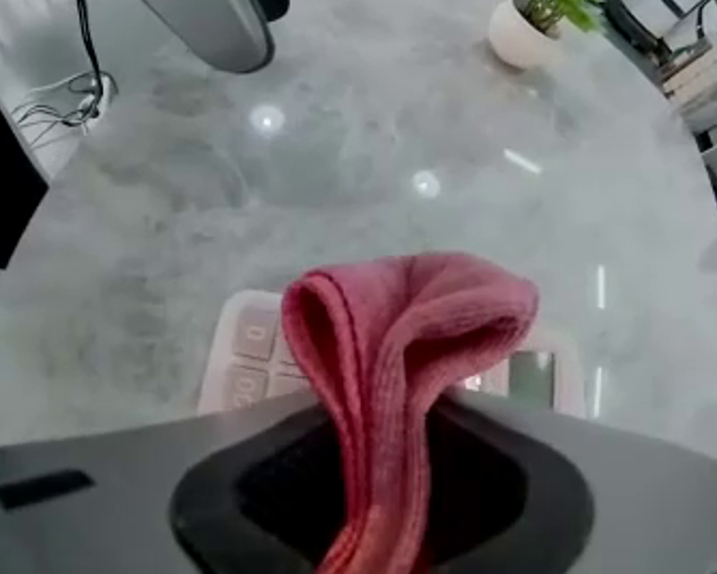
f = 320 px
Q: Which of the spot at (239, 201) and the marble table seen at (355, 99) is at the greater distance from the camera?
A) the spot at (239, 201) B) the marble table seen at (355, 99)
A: B
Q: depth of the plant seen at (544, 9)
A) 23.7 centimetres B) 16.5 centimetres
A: B
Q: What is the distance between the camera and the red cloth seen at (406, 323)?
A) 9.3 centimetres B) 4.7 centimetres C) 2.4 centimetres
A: A
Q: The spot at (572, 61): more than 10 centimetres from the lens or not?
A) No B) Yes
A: B
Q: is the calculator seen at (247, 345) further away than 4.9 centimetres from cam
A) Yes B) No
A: A
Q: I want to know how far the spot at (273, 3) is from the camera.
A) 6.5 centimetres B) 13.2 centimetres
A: B
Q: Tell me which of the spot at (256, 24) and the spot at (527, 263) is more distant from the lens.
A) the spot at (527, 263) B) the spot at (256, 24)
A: A
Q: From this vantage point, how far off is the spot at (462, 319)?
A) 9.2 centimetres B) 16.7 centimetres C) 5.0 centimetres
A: A
